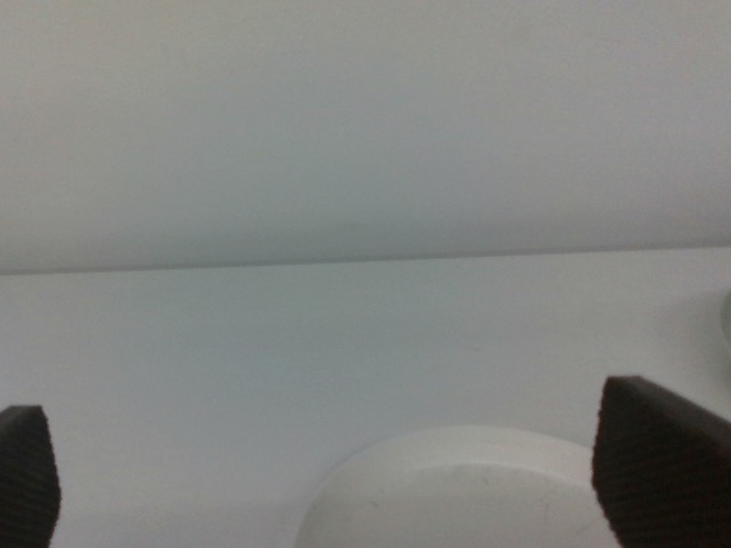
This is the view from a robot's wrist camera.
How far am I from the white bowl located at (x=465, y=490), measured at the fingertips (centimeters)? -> 25.6cm
